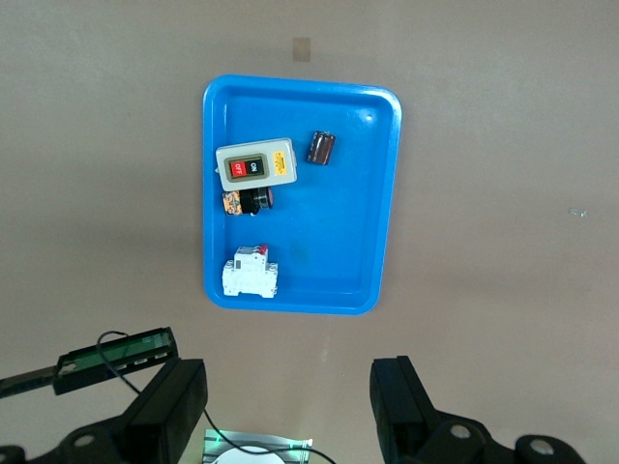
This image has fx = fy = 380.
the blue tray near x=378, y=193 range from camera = 53.6 cm
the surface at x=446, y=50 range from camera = 50.0 cm
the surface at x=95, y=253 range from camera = 57.4 cm
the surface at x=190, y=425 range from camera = 14.7 cm
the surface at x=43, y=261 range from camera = 57.6 cm
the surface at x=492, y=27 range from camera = 49.3 cm
